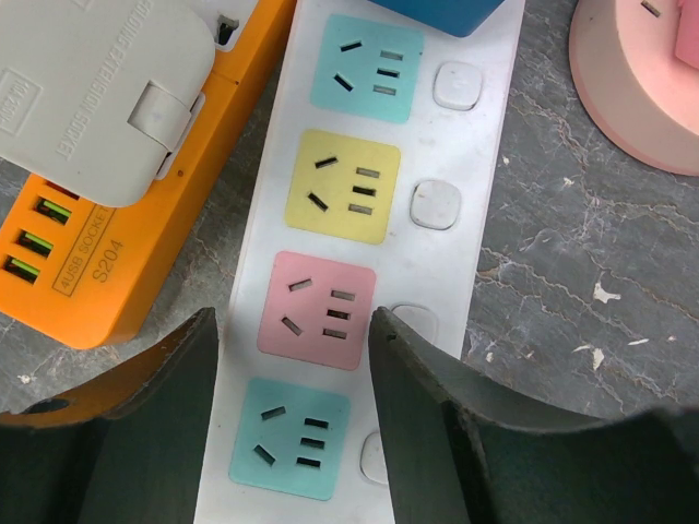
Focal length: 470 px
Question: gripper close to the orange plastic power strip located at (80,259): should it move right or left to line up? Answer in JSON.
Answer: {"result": "left"}

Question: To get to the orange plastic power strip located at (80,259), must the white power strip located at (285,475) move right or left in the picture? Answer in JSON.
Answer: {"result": "left"}

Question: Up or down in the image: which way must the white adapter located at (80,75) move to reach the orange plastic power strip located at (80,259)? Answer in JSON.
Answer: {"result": "down"}

